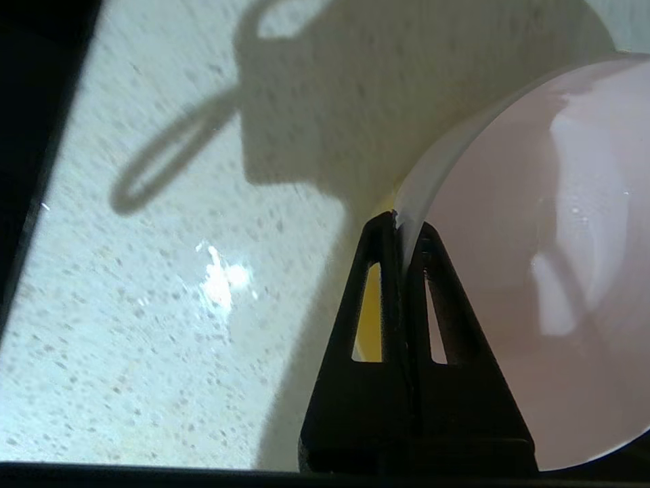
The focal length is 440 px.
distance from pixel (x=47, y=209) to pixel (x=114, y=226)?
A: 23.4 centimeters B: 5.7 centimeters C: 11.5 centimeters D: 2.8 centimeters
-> D
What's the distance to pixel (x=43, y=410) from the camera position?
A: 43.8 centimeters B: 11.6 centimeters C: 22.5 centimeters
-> C
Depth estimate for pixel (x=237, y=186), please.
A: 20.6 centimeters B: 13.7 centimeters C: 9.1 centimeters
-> A
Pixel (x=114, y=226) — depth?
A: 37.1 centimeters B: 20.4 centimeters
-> B
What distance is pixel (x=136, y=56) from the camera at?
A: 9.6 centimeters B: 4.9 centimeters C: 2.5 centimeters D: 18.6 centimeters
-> D
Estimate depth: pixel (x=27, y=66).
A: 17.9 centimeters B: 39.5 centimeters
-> A
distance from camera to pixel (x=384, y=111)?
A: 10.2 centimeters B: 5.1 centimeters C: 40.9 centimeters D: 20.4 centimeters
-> D
